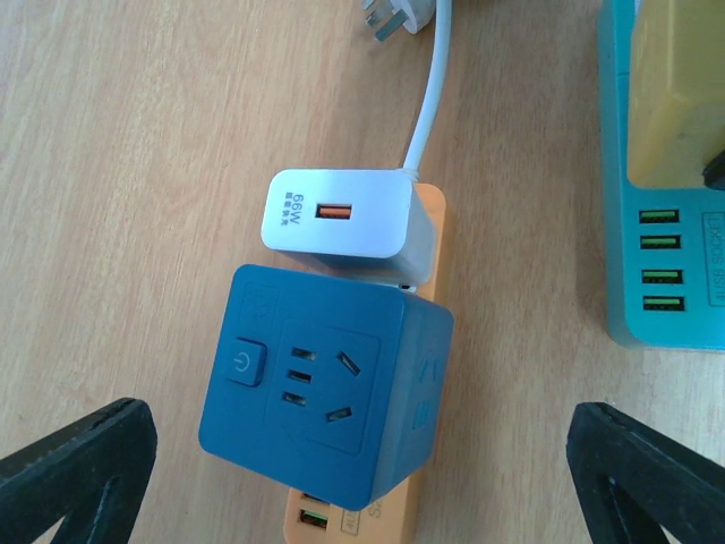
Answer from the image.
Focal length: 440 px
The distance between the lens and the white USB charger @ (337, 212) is 14.3 cm.
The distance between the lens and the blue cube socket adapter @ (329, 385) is 12.1 cm.
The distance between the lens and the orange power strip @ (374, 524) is 17.0 cm.
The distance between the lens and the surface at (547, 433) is 18.3 cm.
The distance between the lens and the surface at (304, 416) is 12.2 cm.
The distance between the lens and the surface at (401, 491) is 17.0 cm.
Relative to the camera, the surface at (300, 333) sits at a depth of 12.7 cm.
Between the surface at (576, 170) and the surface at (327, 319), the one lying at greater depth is the surface at (576, 170).
